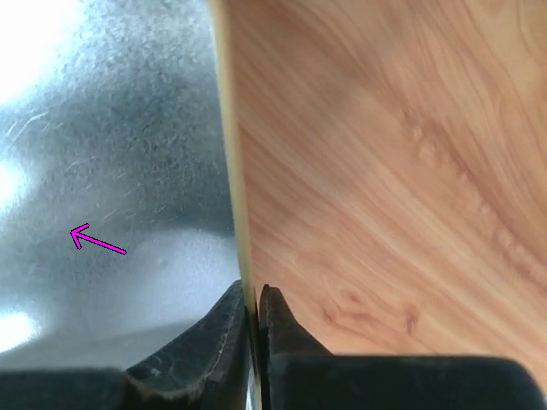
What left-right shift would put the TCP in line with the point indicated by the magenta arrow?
left by 67mm

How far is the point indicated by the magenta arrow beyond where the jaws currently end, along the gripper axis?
21mm

